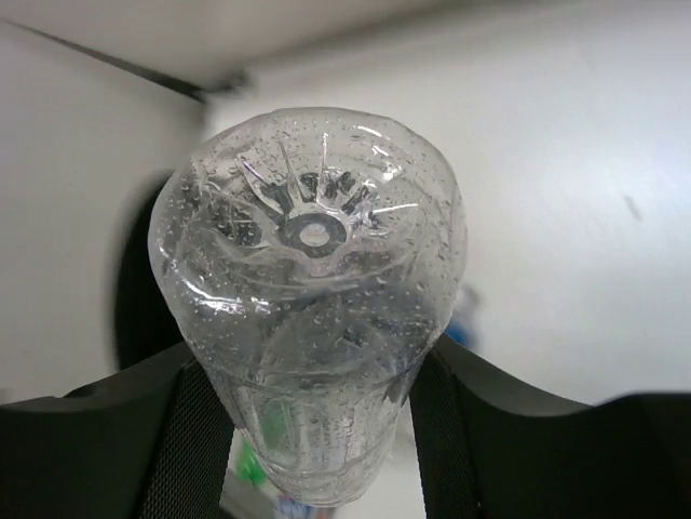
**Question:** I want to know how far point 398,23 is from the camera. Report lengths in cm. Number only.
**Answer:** 53.2

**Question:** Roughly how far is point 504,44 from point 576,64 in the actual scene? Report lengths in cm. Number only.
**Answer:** 8.0

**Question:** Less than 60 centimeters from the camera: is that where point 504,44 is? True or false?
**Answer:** true

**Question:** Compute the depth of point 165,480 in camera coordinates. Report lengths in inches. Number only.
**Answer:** 3.0

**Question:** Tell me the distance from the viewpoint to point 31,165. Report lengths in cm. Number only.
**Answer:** 68.8

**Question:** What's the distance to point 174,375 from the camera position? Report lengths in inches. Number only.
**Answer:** 3.3

